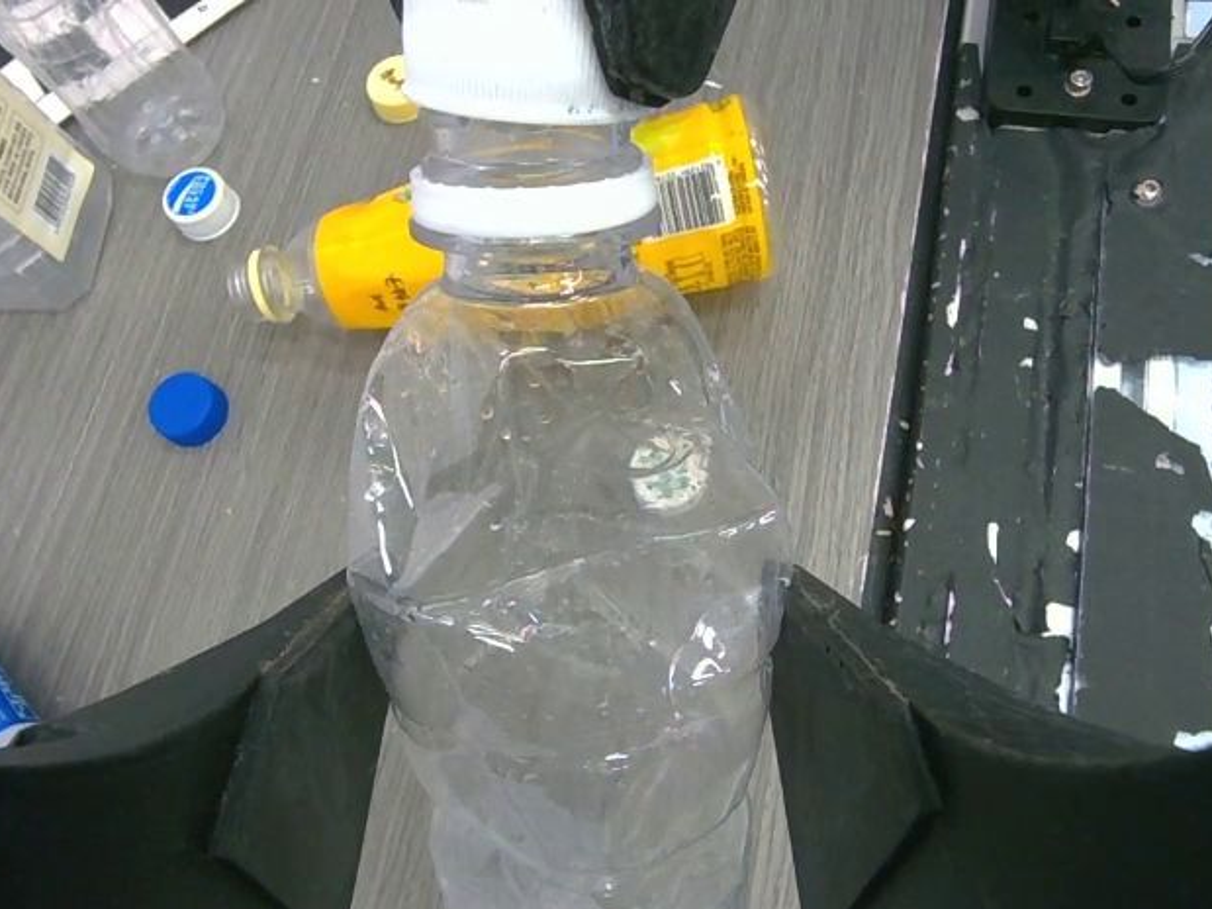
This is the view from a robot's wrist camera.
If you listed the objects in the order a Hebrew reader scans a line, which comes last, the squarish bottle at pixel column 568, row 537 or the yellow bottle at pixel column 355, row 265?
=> The yellow bottle
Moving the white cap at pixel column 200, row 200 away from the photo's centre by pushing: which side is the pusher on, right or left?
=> Right
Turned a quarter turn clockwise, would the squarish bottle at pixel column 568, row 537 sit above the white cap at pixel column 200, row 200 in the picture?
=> No
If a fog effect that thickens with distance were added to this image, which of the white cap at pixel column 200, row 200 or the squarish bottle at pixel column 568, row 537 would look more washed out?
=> The white cap
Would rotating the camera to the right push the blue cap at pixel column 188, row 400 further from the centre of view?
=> Yes
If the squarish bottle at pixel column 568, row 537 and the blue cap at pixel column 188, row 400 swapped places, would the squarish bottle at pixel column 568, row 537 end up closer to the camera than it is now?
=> No
